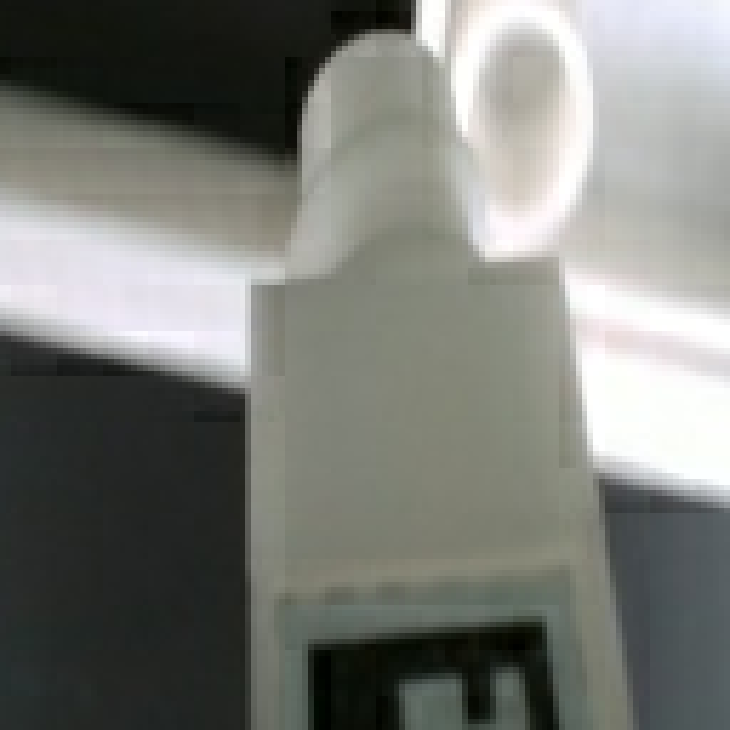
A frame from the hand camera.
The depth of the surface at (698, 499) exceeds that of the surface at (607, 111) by 39 millimetres.
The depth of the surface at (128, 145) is 241 millimetres.
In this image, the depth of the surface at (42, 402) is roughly 282 millimetres.
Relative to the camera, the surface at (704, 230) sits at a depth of 233 millimetres.
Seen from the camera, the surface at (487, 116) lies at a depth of 216 millimetres.
